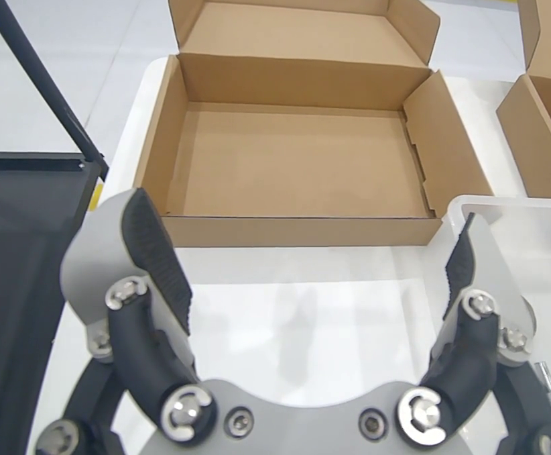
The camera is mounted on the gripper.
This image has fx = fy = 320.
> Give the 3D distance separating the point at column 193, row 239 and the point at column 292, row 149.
0.167 meters
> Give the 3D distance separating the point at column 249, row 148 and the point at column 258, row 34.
0.170 meters
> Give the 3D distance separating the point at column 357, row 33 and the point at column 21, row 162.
0.613 meters
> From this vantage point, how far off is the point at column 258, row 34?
0.415 meters
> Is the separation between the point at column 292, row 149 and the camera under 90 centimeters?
yes
